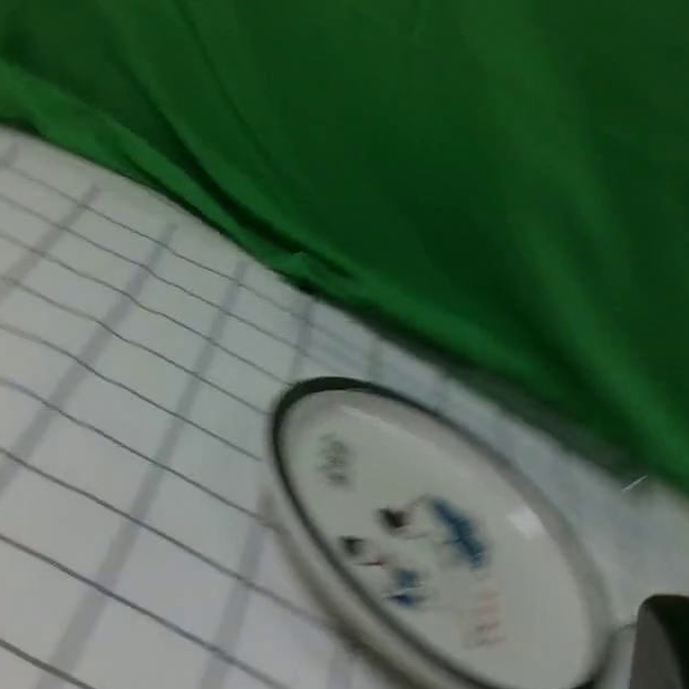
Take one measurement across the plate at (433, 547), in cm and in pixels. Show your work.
Actual span: about 17.2 cm
Opposite edges: (272, 411), (590, 686)
Span in the image = sqrt((590 - 272)^2 + (686 - 411)^2) = 420 px
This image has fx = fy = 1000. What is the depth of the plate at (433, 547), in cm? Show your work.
Distance from the camera = focal length * actual span / span in the image = 1000 * 17.2 / 420 = 41.0 cm
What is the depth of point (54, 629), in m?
0.30
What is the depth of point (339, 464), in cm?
45.2
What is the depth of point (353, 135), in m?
0.61
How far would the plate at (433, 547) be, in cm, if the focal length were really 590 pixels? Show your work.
Distance from the camera = focal length * actual span / span in the image = 590 * 17.2 / 420 = 24.2 cm
